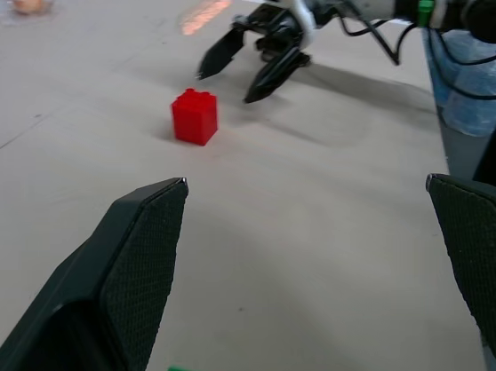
<question>Measured side to side, is the red cube at <195, 115> larger than 0.09m?</question>
<answer>No.</answer>
<question>the depth at the red cube at <195, 115>?</question>
<answer>About 0.305m.</answer>
